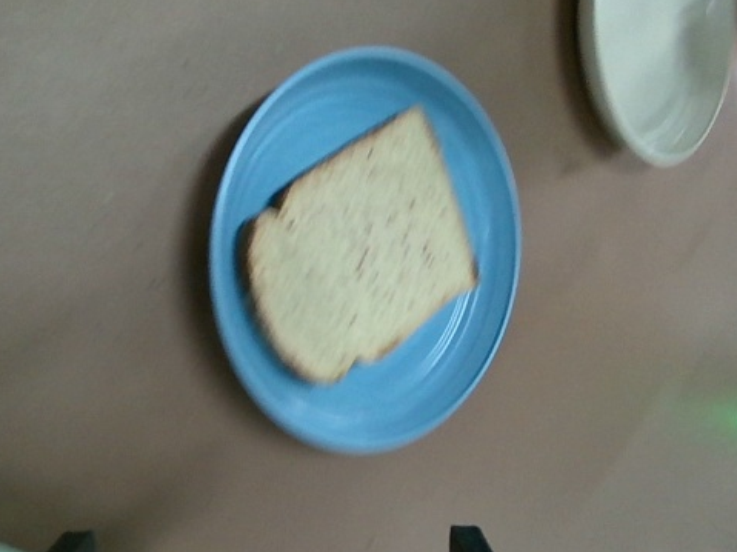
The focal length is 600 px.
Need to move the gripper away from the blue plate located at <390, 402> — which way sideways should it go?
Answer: left
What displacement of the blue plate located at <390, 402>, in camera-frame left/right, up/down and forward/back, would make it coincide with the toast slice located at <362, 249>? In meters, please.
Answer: 0.018 left; 0.082 up; 0.027 back
